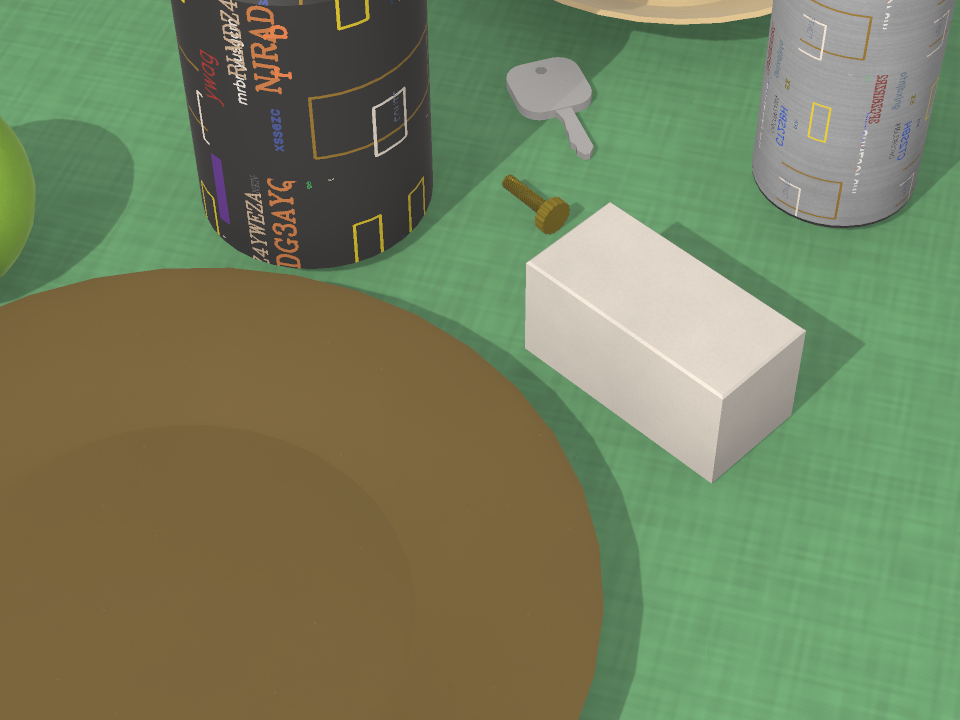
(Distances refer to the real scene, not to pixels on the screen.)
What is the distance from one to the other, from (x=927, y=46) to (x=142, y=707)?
0.291 metres

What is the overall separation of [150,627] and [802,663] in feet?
0.567

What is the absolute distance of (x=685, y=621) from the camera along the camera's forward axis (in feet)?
1.701

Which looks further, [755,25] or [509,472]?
[755,25]

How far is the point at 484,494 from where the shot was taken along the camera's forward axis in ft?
1.745

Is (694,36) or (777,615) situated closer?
(777,615)

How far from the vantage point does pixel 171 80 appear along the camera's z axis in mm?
670

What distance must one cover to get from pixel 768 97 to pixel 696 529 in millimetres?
145

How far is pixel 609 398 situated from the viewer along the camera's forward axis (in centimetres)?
56.4

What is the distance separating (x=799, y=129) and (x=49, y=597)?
0.262 metres

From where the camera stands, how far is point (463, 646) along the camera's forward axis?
503 mm

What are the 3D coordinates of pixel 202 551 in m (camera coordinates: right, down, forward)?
(-0.076, 0.053, 0.530)

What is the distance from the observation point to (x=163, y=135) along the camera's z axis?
2.134ft

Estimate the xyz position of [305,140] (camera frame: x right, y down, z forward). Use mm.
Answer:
(-51, -64, 560)

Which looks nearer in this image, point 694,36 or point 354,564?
point 354,564

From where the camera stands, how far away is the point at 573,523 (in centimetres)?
51.8

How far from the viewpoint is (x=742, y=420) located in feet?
1.772
